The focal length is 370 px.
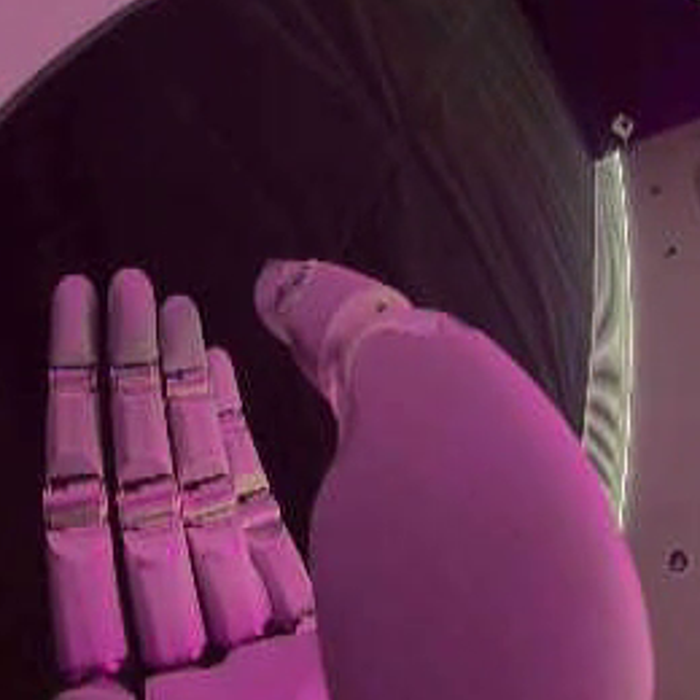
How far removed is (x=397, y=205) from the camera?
93.9cm

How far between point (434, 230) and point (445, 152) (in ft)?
0.785

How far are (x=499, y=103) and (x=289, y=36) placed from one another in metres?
0.943

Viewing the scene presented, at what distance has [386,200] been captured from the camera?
36.24 inches

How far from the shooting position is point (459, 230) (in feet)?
3.560

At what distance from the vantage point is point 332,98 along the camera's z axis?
0.849 metres

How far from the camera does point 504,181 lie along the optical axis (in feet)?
4.206

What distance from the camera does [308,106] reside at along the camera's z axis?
0.808 meters

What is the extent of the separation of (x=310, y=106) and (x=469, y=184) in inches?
22.88

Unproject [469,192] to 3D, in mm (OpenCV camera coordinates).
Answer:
(390, -419, 1138)

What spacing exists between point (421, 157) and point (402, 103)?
0.459 feet

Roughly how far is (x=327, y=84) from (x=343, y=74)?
68 millimetres

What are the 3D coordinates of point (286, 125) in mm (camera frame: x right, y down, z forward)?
(-136, -410, 771)

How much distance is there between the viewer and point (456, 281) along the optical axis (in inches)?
41.52

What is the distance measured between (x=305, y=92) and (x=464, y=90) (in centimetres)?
68.8

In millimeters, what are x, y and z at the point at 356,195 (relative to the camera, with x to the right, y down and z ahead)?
(18, -301, 866)

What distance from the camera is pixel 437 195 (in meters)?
1.037

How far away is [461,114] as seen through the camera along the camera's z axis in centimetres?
115.7
